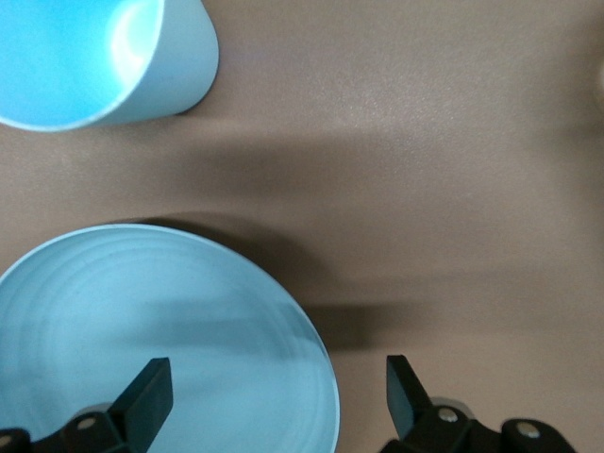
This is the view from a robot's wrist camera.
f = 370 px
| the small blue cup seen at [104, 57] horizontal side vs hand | left |
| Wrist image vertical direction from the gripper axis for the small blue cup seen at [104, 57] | up |
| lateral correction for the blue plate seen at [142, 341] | left |
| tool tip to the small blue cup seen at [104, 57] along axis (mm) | 24 |
